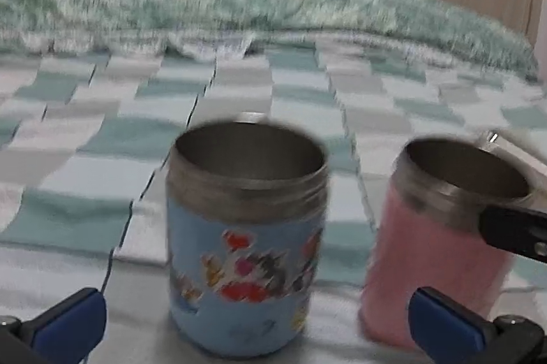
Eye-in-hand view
Edge to edge, the blue cartoon cup near (253, 190) spans 7 cm.
The z-distance from the camera to the pink cup near (422, 196) is 22 cm.
The camera sees the blue cartoon cup near (253, 190) at a depth of 20 cm.
A ruler laid along the blue cartoon cup near (253, 190) would read about 13 cm.
